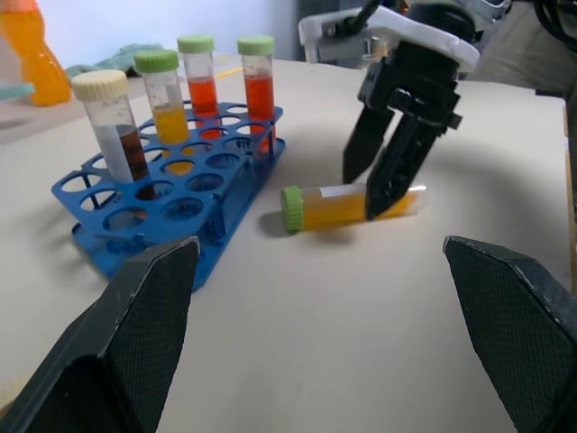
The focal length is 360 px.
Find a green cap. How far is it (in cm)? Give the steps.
Pixel: (255, 45)
Edge pixels: (238, 46), (274, 46)
Size in pixels = 274 − 238 = 36 px
Actual size ≈ 3.3 cm
Depth = focal length × actual size / size in pixels = 360 × 3.3 / 36 = 33.0 cm
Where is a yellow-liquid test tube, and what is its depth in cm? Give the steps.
Pixel: (157, 65)
Edge pixels: (155, 50), (169, 145)
Size in pixels = √((169 − 155)² + (145 − 50)²) = 96 px
Actual size ≈ 7.6 cm
Depth = focal length × actual size / size in pixels = 360 × 7.6 / 96 = 28.5 cm
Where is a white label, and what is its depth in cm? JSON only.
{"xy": [343, 189], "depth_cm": 27.2}
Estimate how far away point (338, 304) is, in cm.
22.0
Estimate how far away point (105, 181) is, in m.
0.26
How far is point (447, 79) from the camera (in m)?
0.22
